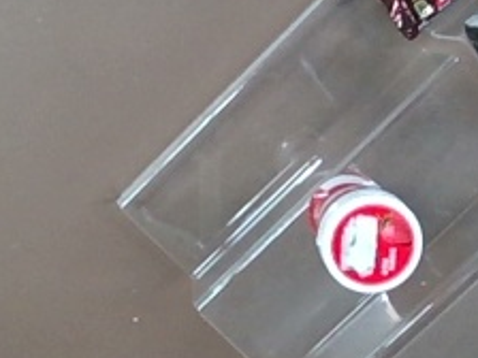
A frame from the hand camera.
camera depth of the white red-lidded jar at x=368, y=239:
0.41 m.
